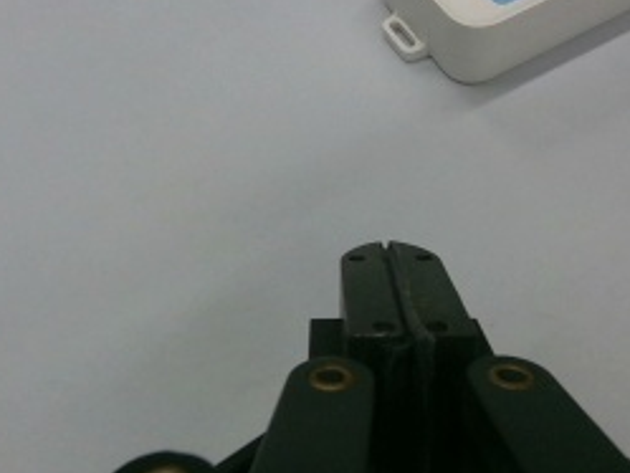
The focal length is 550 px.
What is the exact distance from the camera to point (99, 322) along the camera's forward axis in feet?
0.610

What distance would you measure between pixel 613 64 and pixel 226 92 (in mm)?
149

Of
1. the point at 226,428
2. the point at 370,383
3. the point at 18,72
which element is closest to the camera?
the point at 370,383

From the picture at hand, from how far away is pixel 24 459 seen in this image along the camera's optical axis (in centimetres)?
16.9

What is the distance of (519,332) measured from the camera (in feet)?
0.530

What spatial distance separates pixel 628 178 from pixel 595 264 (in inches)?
1.37

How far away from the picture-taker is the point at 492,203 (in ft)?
0.599

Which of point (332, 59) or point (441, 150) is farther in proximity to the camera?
point (332, 59)

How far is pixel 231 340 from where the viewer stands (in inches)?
6.92

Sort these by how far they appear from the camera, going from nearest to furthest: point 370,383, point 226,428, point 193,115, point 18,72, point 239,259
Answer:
point 370,383
point 226,428
point 239,259
point 193,115
point 18,72

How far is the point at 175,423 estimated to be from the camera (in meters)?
0.166

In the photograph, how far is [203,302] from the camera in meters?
0.183

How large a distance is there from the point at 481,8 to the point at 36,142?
17.9 centimetres

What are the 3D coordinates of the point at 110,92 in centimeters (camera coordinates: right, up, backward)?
(-8.6, 6.0, -23.6)

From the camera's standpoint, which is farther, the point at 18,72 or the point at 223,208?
the point at 18,72

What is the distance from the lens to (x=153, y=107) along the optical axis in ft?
0.747

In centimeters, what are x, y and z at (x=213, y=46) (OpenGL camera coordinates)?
(-4.3, 8.1, -23.9)

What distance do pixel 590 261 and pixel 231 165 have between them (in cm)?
12.9

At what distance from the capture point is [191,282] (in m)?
0.187

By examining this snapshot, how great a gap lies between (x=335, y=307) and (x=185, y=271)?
0.176ft

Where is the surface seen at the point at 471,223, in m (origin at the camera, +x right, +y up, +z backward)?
(0.052, 0.004, -0.181)

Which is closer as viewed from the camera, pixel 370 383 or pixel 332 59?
pixel 370 383
